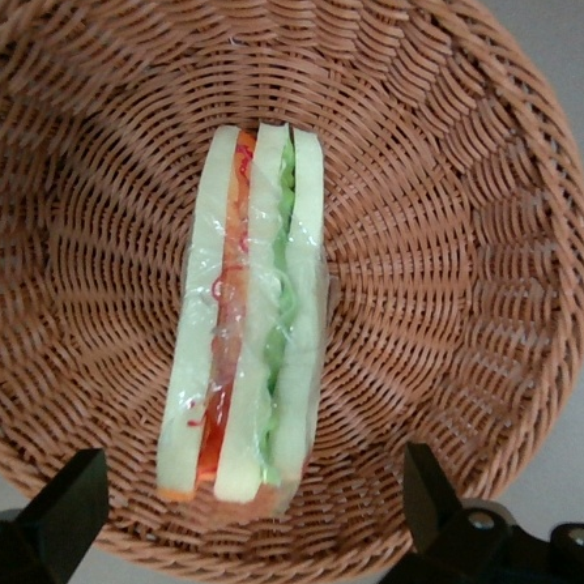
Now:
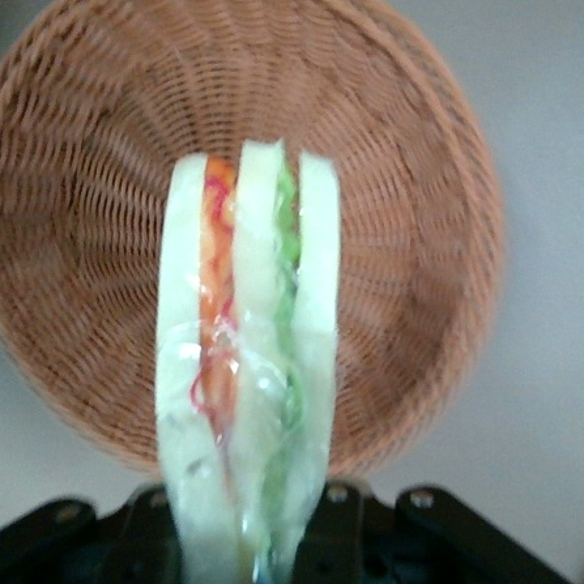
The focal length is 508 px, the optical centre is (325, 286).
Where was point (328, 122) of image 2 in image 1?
[389, 156]
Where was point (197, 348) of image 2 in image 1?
moved
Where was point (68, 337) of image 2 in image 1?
[20, 357]
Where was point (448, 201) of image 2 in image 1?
[519, 280]
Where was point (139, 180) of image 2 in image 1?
[145, 178]
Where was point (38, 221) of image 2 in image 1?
[6, 205]
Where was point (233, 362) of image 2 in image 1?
moved
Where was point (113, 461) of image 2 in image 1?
hidden
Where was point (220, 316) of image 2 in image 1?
moved
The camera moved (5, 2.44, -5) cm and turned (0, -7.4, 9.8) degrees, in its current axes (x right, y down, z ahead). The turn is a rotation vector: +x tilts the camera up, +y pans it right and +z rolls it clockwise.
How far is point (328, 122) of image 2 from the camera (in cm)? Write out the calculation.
Same point in image 1: (389, 156)
Lens distortion: small
Without the rotation = (389, 156) rotated by (0, 7.4, -9.8) degrees = (433, 138)
Parallax in x = 433 - 328 = 105 px
Pixels from centre = 433 - 325 = 108 px
Depth = (focal length * move right - pixels from centre * move ahead) / parallax = (508 * 5 - 108 * (-5)) / 105 = (2540 - (-540)) / 105 = 3080 / 105 = 29.3 cm
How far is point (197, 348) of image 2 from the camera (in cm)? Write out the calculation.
Same point in image 1: it moved, so can't triangulate
Depth ≈ 10.2 cm
